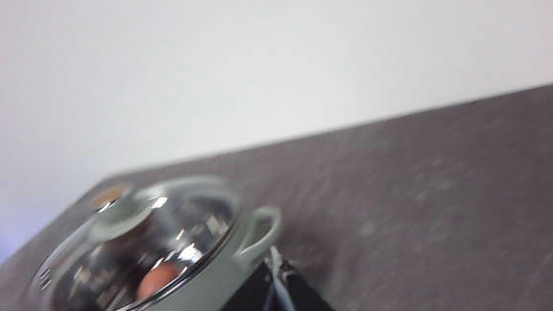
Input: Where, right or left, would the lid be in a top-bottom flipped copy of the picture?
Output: left
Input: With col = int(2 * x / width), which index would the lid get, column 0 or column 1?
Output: column 0
